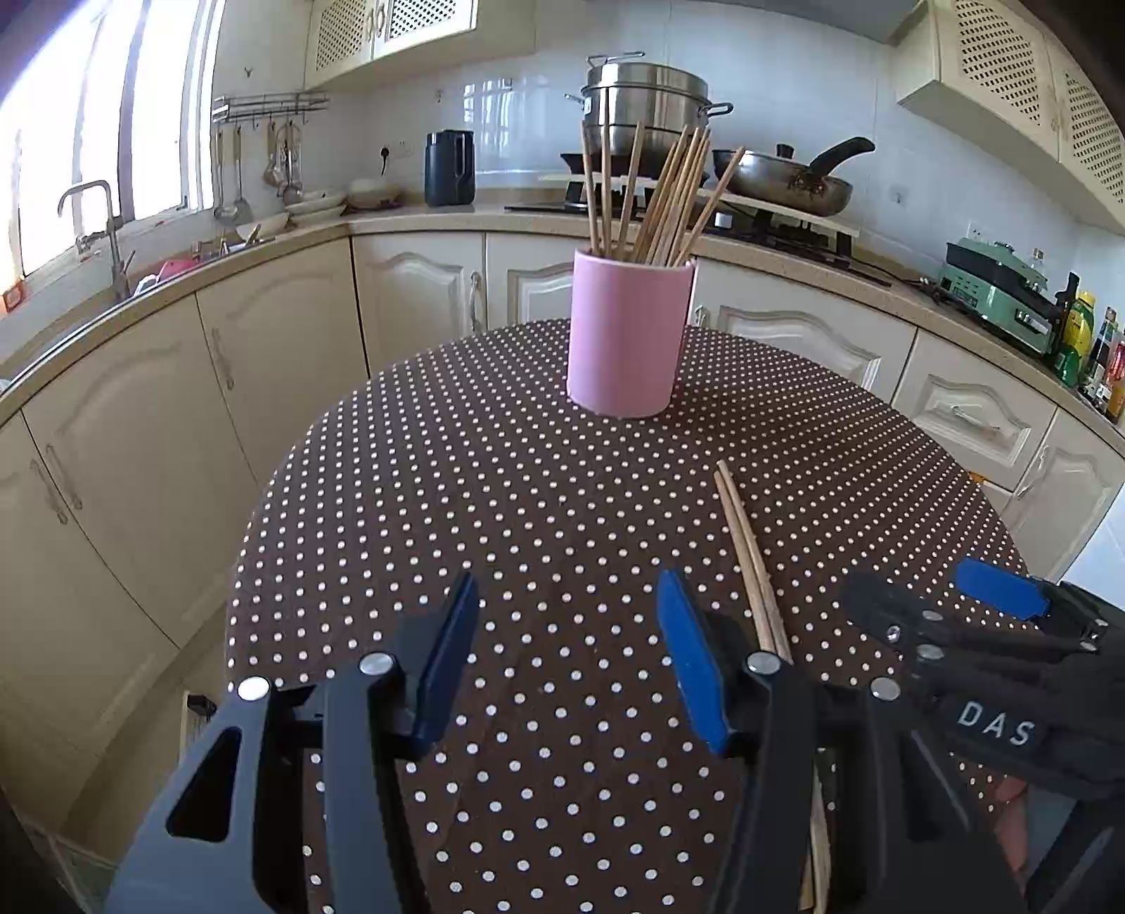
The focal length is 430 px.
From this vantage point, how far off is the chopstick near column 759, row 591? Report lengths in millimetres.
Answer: Roughly 186 mm.
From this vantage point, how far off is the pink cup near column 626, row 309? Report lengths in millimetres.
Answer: Roughly 258 mm.
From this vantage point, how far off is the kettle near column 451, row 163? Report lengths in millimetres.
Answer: Roughly 919 mm.
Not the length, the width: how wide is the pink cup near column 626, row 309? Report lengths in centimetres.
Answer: Roughly 7.7 cm.
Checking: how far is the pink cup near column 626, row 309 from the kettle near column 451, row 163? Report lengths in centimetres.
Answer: Roughly 104.1 cm.
